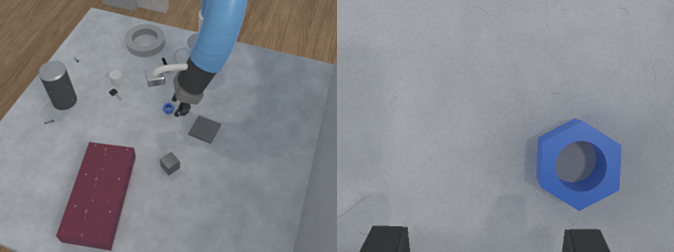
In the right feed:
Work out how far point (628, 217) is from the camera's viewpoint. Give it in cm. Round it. ~15 centimeters.
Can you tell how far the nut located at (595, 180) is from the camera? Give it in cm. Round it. ~14 centimeters.
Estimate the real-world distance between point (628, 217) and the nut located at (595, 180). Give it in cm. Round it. ~2 centimeters.
